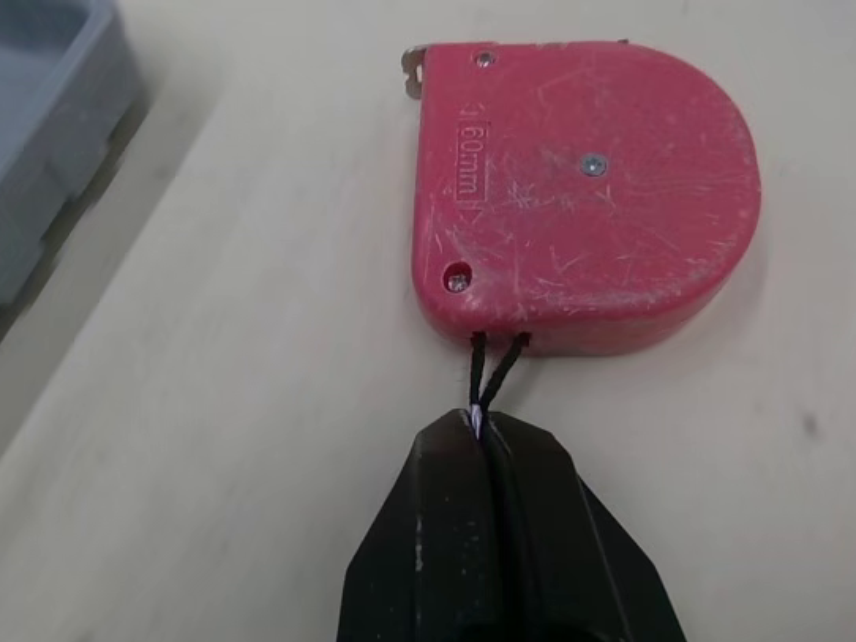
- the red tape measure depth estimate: 0.10 metres
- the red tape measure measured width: 0.06 metres
